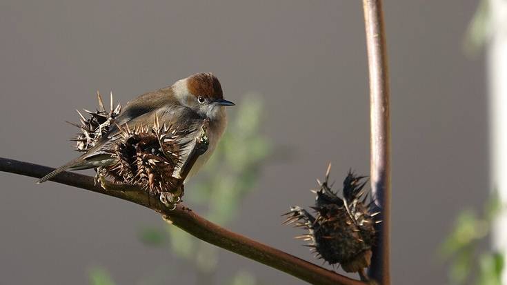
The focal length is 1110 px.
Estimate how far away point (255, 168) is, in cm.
94.9
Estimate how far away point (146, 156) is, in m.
0.42
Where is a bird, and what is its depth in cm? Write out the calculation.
Position in the image: (165, 111)
Edge pixels: (37, 181), (222, 94)
Apparent span = sqrt((222 - 37)^2 + (181 - 94)^2) = 204 px
Physical span: about 12.0 cm
Distance = focal length * physical span / apparent span = 1110 * 12.0 / 204 = 65.3 cm
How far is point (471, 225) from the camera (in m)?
0.73
